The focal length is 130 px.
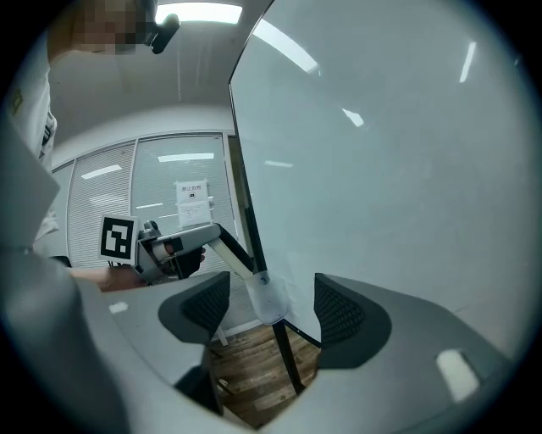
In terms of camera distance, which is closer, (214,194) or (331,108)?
(331,108)

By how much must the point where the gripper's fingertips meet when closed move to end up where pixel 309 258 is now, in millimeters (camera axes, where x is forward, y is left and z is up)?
(80, -66, -14)

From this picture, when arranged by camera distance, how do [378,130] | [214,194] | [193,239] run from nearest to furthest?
1. [378,130]
2. [193,239]
3. [214,194]

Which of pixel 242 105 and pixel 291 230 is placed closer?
pixel 291 230

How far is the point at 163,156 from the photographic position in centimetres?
107.5

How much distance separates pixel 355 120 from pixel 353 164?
46mm

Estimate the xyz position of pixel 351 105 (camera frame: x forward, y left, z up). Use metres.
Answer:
(0.096, -0.083, 0.114)

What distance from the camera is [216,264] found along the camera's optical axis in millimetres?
1145

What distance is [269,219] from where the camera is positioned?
268 millimetres

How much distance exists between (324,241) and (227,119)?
6.566 feet

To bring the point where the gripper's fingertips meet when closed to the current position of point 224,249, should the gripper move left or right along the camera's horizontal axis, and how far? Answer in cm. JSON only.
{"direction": "left", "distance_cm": 7.0}

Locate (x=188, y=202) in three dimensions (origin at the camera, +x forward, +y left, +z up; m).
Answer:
(1.131, 0.816, 0.123)

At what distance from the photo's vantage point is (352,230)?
125 mm

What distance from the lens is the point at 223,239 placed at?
0.689 ft

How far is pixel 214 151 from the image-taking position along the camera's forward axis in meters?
1.34

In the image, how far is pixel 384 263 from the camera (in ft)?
0.32

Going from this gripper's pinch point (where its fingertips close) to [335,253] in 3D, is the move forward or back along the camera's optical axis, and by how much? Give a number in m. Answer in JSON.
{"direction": "forward", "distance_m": 0.040}

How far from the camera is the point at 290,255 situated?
0.736 feet

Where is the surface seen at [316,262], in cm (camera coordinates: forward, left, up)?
(17.6, -6.6, -7.0)

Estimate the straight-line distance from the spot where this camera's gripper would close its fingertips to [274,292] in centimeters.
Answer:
16.6

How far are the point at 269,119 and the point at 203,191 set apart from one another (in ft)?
3.99

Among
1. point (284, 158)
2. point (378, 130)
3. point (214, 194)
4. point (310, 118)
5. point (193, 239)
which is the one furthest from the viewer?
point (214, 194)

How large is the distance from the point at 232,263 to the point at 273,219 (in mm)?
113

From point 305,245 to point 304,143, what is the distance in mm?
149

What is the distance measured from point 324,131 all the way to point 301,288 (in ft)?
0.81

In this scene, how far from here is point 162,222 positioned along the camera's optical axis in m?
1.00
